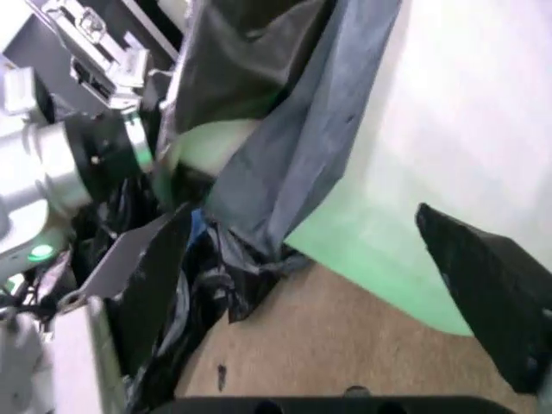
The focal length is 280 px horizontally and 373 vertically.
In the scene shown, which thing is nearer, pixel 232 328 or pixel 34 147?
pixel 34 147

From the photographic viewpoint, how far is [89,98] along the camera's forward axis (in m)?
1.726

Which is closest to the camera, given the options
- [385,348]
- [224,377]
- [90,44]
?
[385,348]

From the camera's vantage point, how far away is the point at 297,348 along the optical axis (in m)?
0.589

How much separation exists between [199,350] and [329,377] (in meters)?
0.441

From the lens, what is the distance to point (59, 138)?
261 mm

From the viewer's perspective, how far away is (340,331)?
0.542 metres

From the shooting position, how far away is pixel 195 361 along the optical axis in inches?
31.84

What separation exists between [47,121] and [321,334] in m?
0.502

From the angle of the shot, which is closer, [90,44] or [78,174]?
[78,174]

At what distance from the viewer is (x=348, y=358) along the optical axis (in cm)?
50.8

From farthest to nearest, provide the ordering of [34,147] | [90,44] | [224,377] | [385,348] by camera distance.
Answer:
[90,44] → [224,377] → [385,348] → [34,147]

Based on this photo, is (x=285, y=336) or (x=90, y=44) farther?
(x=90, y=44)

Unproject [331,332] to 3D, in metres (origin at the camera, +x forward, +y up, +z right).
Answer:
(0.552, -0.181, 0.117)

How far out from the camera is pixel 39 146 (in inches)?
10.14

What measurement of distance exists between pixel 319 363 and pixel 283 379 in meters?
0.088

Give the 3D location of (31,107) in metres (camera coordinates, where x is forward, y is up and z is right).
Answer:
(0.268, 0.074, -0.233)

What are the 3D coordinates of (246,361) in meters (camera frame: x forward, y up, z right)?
(0.671, -0.273, -0.063)

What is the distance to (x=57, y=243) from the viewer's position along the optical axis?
260 millimetres

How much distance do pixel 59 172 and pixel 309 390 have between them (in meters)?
0.479

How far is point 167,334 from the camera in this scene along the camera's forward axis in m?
0.759

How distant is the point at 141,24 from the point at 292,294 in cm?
99.0

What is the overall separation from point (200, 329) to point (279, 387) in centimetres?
32.5
